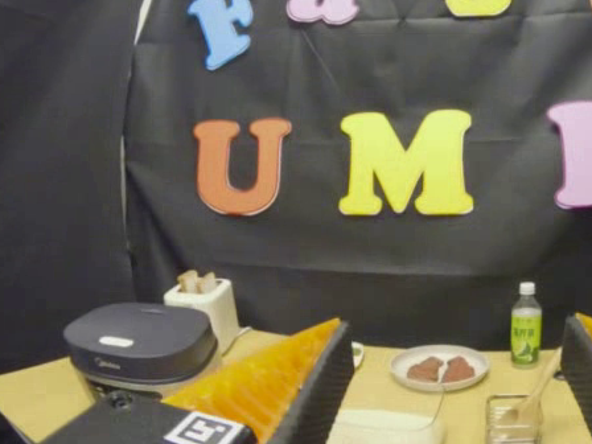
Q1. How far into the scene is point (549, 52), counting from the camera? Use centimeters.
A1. 86.9 cm

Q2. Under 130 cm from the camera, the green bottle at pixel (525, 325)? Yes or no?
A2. yes

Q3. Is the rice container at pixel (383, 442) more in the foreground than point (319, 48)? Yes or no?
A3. yes

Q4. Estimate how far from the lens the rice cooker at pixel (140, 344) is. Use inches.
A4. 21.3 in

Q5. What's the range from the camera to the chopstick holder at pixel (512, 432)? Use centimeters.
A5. 44.1 cm

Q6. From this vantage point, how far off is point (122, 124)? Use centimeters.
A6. 131.2 cm

